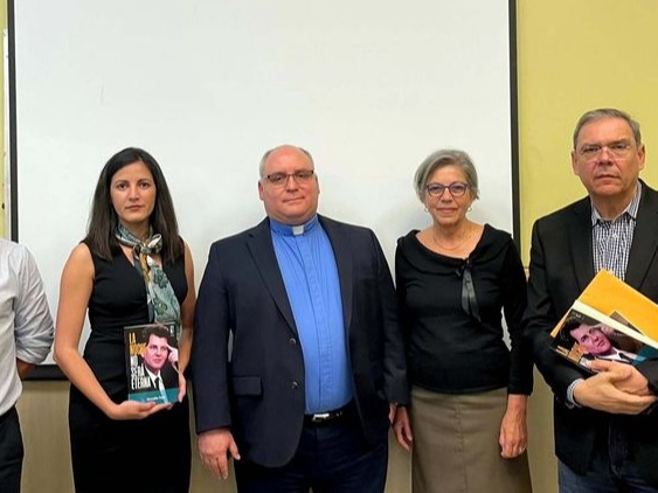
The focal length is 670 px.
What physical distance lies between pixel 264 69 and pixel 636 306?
1.50 meters

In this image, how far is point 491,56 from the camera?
97.8 inches

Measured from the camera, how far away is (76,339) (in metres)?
1.89

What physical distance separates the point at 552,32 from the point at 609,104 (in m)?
0.34

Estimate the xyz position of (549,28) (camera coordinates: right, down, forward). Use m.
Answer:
(0.81, -0.81, 2.52)

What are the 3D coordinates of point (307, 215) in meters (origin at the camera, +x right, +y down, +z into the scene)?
(-0.06, -0.09, 2.01)

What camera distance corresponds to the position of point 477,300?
6.66 feet

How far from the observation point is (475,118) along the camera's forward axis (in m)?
2.49

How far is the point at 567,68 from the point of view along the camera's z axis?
253 cm

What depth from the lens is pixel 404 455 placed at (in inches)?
99.7

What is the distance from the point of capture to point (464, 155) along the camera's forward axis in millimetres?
2144

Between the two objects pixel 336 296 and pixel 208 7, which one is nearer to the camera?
pixel 336 296

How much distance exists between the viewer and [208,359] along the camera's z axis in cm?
190

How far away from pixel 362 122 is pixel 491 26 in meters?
0.59

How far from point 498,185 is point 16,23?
1849 mm

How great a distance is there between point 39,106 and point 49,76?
0.38 ft

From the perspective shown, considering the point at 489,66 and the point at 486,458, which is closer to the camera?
the point at 486,458

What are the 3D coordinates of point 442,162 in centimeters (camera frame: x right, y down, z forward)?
(35, -26, 210)

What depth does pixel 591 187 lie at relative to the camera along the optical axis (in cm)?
174

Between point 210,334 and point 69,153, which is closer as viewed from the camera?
point 210,334

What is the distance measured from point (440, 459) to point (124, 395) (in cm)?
97
